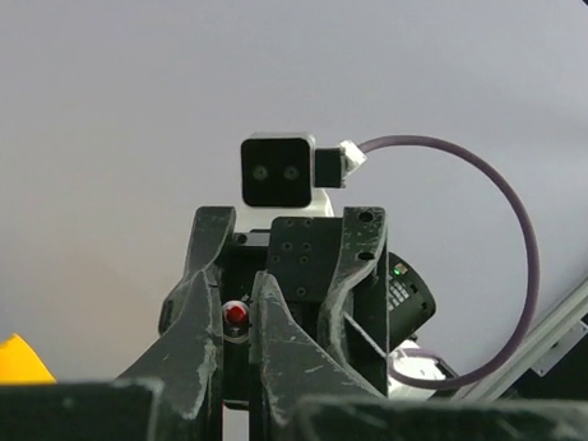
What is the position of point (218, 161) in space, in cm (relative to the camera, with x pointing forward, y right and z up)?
(79.6, -11.1, 8.6)

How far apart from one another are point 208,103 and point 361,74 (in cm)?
22.6

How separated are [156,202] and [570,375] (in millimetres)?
748

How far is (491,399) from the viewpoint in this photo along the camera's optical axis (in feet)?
2.799

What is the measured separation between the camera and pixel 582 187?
0.855m

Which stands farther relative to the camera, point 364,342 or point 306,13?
point 306,13

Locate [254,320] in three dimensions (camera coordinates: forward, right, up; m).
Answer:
(0.118, -0.009, -0.021)

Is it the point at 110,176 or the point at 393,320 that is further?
the point at 110,176

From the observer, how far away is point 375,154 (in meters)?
0.820

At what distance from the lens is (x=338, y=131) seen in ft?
2.660

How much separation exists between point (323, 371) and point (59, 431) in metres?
0.062

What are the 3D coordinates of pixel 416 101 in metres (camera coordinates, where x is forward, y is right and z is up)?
(0.819, 0.175, 0.174)

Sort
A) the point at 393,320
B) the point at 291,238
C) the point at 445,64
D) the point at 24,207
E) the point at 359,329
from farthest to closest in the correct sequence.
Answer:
the point at 445,64, the point at 24,207, the point at 393,320, the point at 291,238, the point at 359,329

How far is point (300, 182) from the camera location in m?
0.320

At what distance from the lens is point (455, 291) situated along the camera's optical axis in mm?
847

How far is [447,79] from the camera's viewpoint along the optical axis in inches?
32.35

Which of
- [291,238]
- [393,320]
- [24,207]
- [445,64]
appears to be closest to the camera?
[291,238]

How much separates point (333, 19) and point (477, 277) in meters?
0.434

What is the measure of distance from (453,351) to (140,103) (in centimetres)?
59.0

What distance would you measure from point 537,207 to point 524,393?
338 mm

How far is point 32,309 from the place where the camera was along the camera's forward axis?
30.74 inches

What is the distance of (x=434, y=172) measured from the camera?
2.725ft

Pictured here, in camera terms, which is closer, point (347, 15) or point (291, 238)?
point (291, 238)
